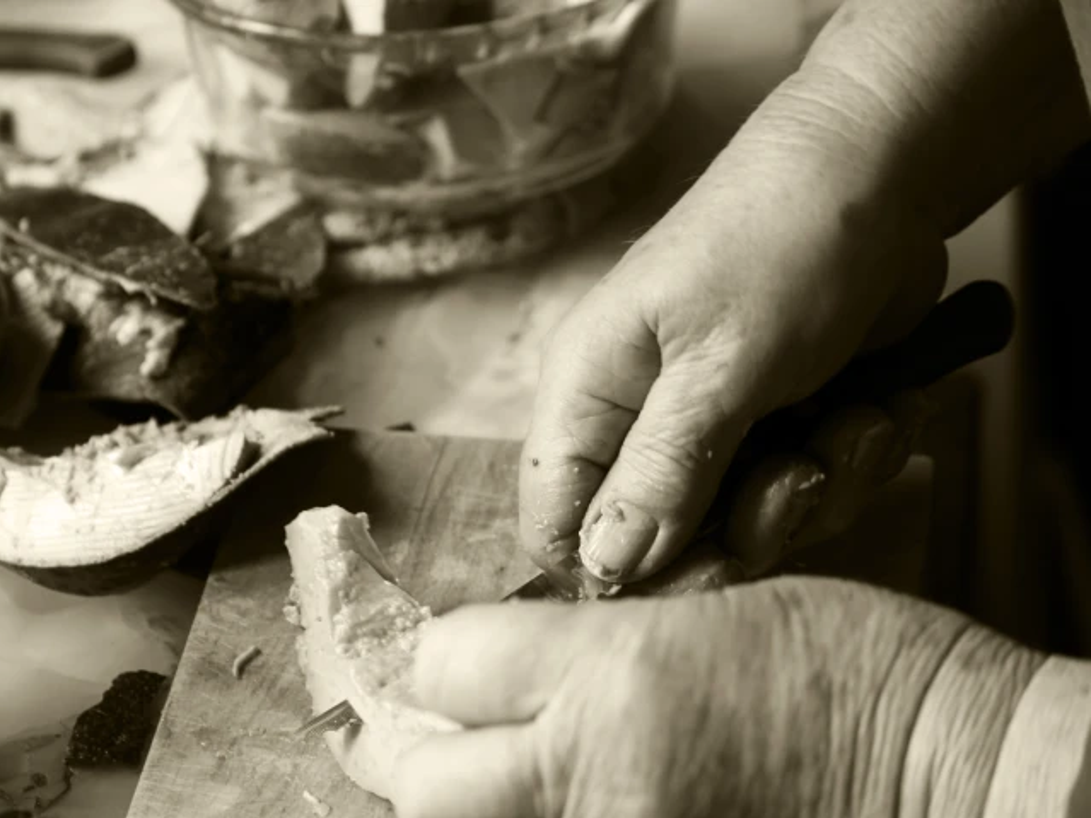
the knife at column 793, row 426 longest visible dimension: 0.205 meters
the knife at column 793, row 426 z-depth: 0.528 meters
